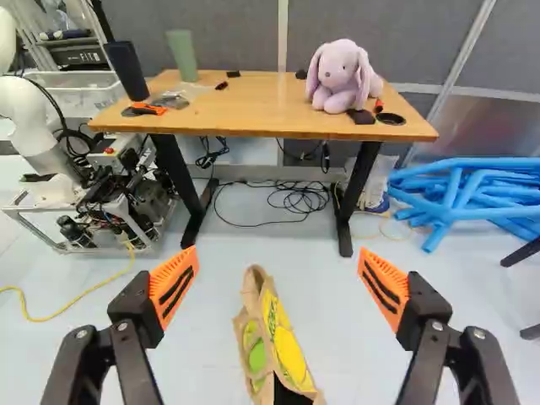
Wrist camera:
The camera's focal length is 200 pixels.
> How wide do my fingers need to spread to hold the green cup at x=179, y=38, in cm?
Around 8.2 cm across.
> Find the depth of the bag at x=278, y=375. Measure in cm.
Roughly 52.8 cm.
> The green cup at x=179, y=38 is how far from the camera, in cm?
Close to 74.2 cm.
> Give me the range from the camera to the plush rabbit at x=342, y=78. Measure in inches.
23.4 in from the camera.
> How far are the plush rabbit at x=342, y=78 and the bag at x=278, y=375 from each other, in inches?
They're about 33.4 in apart.
